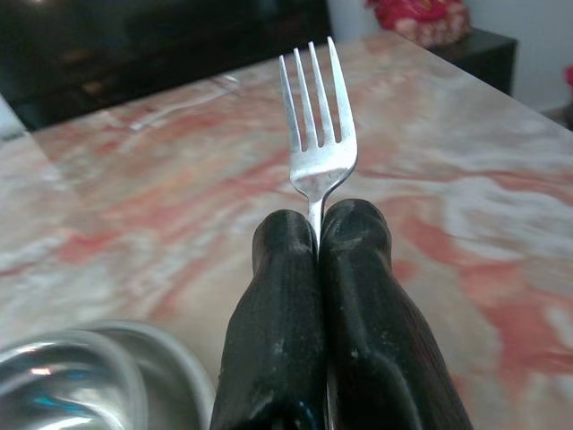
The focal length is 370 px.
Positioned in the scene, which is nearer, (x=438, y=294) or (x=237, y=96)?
(x=438, y=294)

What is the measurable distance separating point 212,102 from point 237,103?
0.203ft

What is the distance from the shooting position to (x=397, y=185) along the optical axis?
29.8 centimetres

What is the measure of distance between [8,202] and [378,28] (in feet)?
3.762

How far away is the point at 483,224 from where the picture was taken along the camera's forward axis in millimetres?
242

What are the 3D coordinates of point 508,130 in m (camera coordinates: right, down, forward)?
(0.196, -0.077, 0.322)

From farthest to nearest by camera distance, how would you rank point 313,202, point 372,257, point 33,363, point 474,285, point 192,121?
1. point 192,121
2. point 474,285
3. point 33,363
4. point 313,202
5. point 372,257

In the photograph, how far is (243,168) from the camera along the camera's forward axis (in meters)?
0.388

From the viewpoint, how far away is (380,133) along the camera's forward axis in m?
0.376

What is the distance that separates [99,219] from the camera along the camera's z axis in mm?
385

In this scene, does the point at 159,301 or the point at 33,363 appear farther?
the point at 159,301

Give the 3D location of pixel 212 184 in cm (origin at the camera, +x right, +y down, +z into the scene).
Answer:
(-8.0, -3.3, 37.9)

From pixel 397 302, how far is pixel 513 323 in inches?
6.16

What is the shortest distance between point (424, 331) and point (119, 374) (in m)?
0.144

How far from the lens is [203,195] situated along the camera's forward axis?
0.364 metres

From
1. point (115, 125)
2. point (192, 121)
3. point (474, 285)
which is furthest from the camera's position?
point (115, 125)

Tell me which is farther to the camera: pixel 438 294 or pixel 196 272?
pixel 196 272

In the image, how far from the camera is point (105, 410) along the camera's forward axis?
16.7 cm

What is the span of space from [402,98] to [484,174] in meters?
0.187

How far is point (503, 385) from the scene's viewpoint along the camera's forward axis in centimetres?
16.3

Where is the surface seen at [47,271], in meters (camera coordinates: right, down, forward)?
(-0.222, 0.051, 0.329)

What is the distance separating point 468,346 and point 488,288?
0.131 ft

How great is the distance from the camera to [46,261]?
1.134 feet
